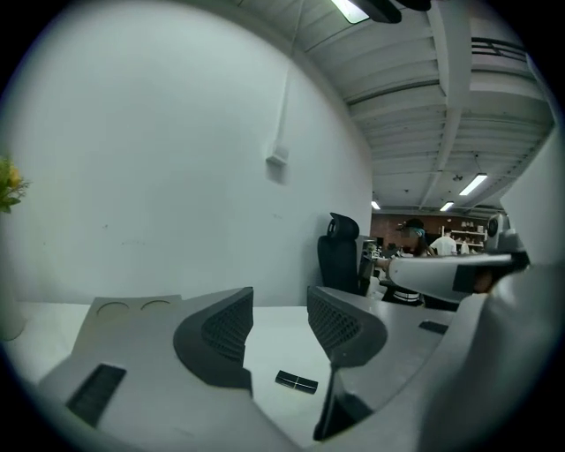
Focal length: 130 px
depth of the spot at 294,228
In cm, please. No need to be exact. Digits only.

66

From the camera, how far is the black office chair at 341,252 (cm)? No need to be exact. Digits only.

76

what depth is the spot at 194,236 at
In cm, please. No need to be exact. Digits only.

36

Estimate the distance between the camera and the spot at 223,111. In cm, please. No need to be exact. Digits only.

38

